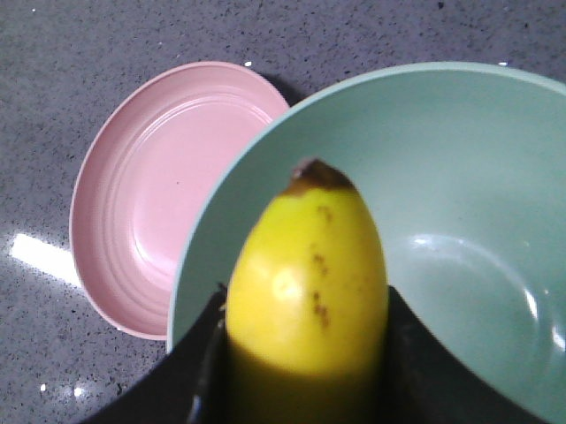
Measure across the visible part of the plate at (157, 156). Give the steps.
Actual span ~ 19.6 cm
Edge pixels: (94, 305), (223, 63)
Apparent span = sqrt((223 - 94)**2 + (305 - 63)**2) = 274 px
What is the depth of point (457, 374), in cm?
7.1
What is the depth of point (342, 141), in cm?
21.3
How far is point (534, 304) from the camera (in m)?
0.21
